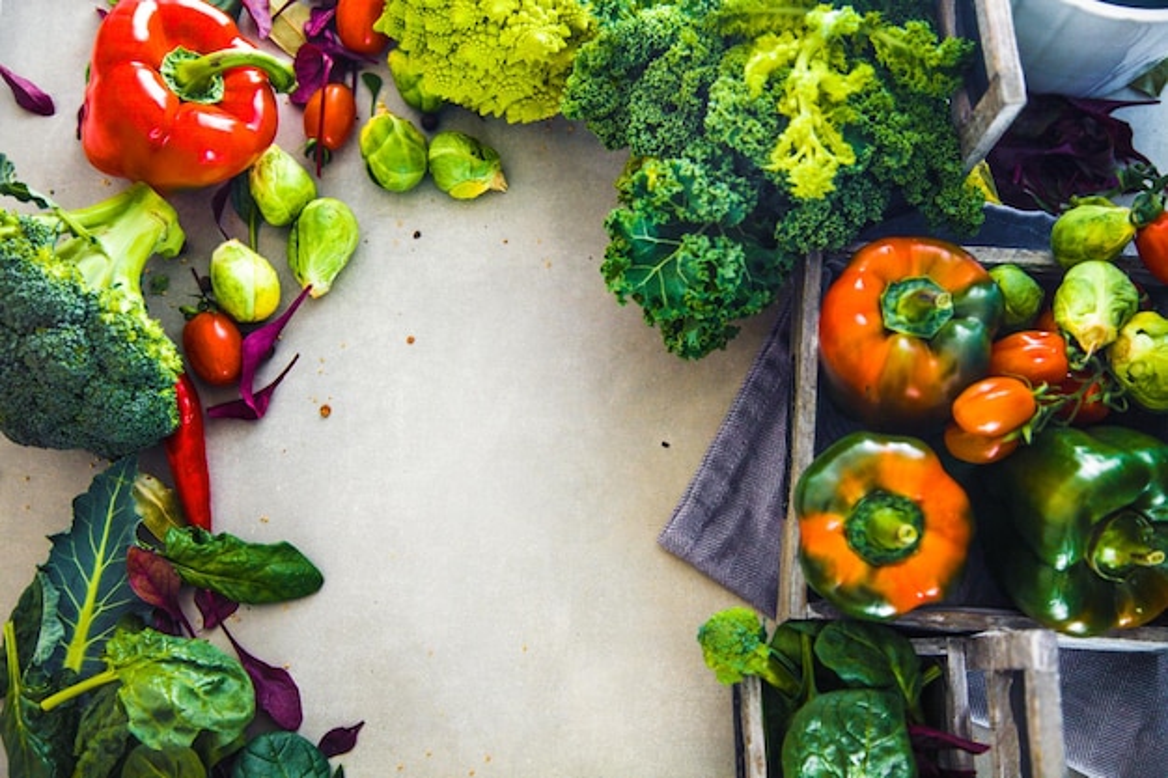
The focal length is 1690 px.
Edge to edge, the brussels sprout at x=321, y=243 spans 3 centimetres.
The estimated width of the broccoli floret at x=743, y=650 is 3 centimetres.
The estimated width of the vegetable in crate at x=907, y=331 is 9 centimetres.
The distance separating the red chili pepper at x=191, y=456 and the brussels sprout at x=321, y=243 is roughly 12 centimetres.
